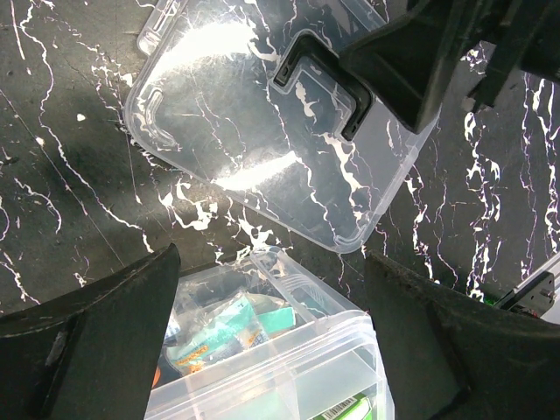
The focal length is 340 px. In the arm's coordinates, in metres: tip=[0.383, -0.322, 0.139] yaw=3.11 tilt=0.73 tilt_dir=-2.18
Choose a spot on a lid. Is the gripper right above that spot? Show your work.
Lid: pixel (206, 108)
Spot straight below the gripper: (201, 197)
Error right in the picture ~ 0.007 m
Error up in the picture ~ 0.062 m
Picture right, in the arm's axes = (cos(yaw), sin(yaw)) = (cos(3.11), sin(3.11)) = (-1.000, 0.032)
Picture up, in the arm's axes = (-sin(yaw), cos(yaw)) = (-0.032, -1.000)
Move = error right * picture right + error up * picture up = 0.007 * (-1.000, 0.032) + 0.062 * (-0.032, -1.000) = (-0.009, -0.062) m
Target = tip + move = (0.383, -0.322) + (-0.009, -0.062) = (0.374, -0.384) m
Length of the move = sqrt((-0.009)**2 + (-0.062)**2) = 0.063 m
Lined up (within 0.02 m)? 0.063 >= 0.02, so no
